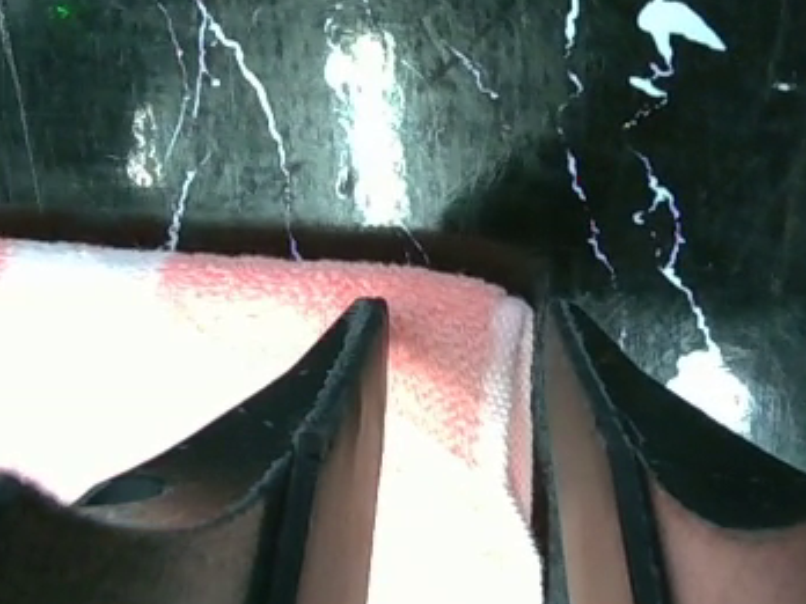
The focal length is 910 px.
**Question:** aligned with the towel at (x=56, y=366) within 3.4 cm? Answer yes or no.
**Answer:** No.

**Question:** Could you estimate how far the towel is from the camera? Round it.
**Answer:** About 17 cm.

